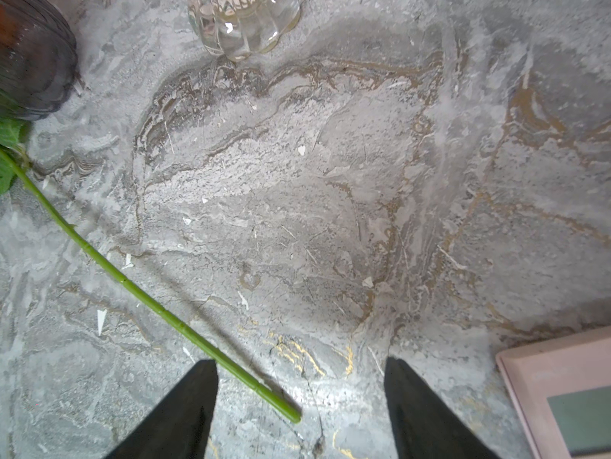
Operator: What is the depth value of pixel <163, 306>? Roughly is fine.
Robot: The camera is 7 inches from pixel <163, 306>.
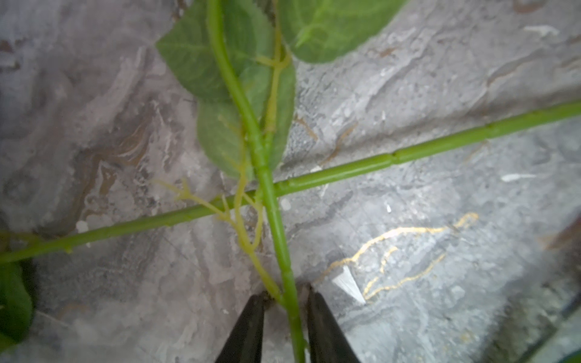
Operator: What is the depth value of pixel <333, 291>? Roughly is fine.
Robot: The camera is 4 inches from pixel <333, 291>.
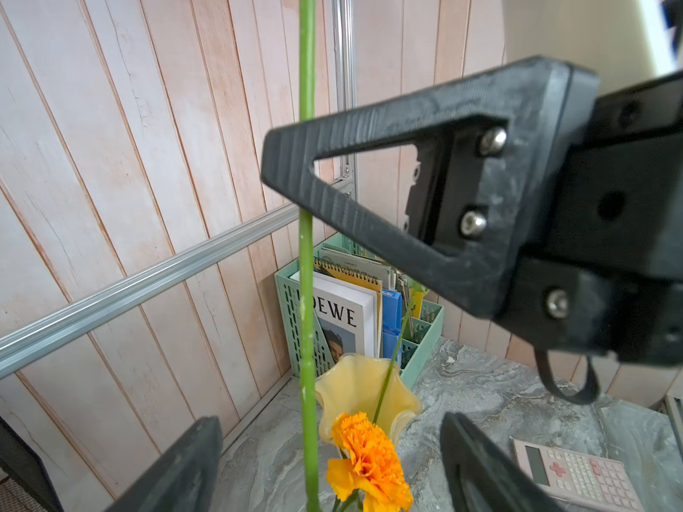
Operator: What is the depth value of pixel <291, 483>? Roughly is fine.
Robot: The camera is 20 inches from pixel <291, 483>.
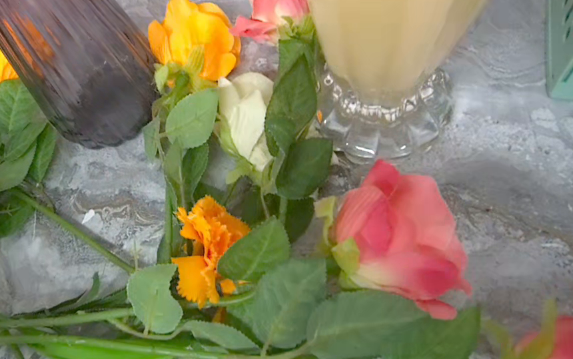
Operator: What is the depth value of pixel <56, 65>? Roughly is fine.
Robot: The camera is 11 inches from pixel <56, 65>.
